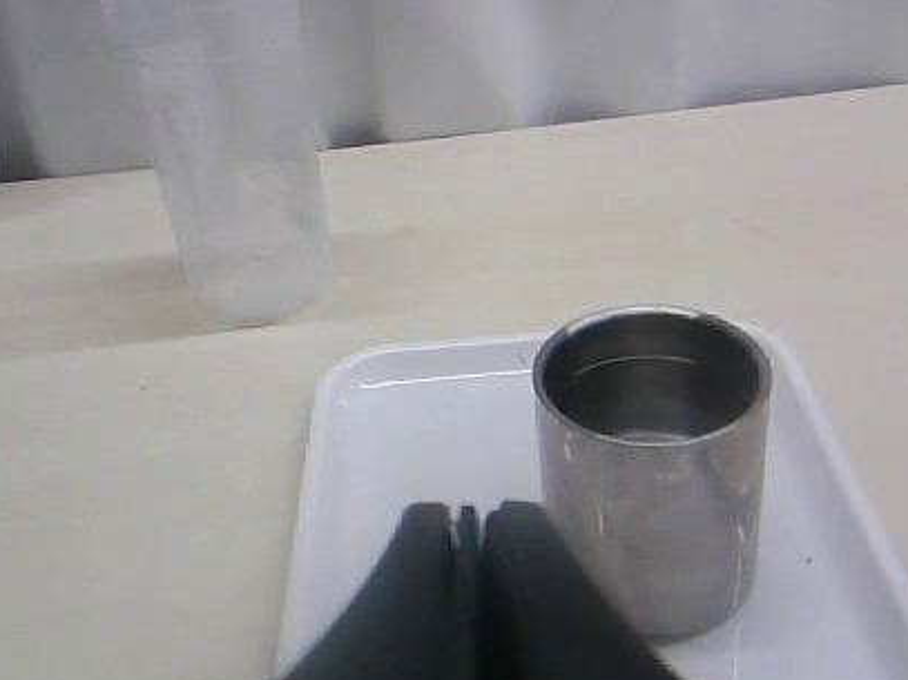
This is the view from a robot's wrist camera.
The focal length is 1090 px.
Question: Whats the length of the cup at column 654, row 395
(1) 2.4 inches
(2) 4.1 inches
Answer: 2

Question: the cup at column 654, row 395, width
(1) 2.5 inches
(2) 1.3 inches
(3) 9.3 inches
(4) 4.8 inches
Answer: 1

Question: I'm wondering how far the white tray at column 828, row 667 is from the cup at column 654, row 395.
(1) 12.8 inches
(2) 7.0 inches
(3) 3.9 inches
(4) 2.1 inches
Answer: 3

